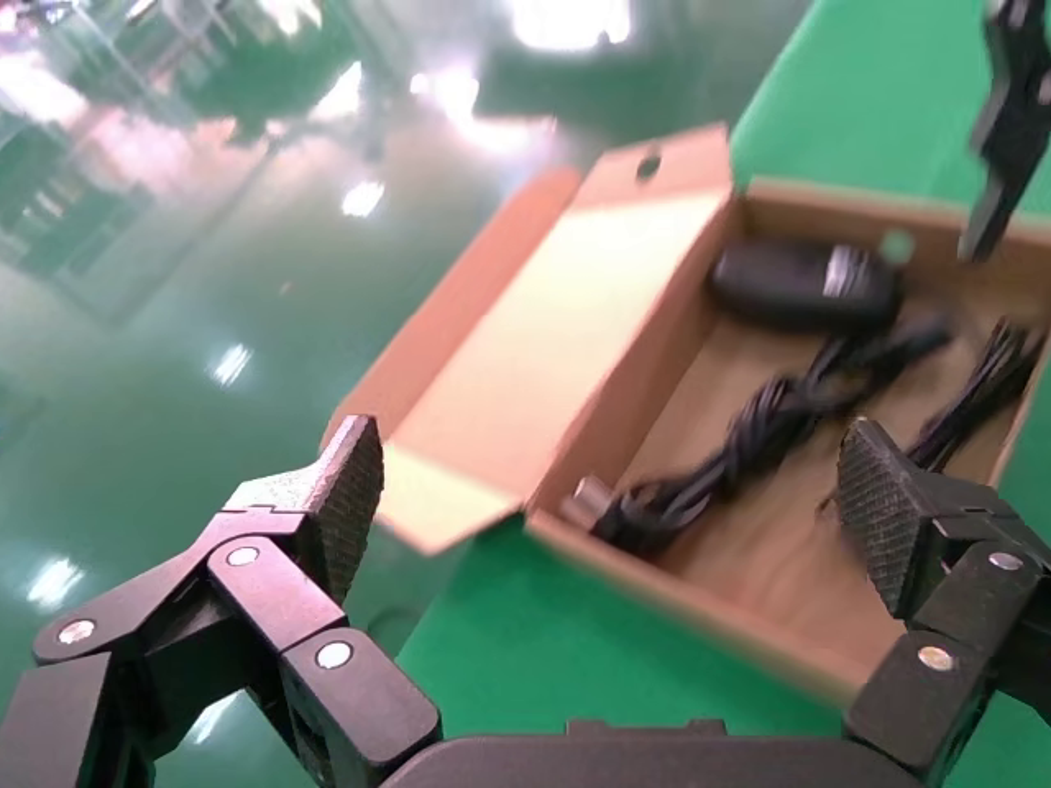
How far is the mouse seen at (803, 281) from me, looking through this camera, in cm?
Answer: 38.5 cm
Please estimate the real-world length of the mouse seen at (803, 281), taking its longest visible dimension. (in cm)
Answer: 10.3 cm
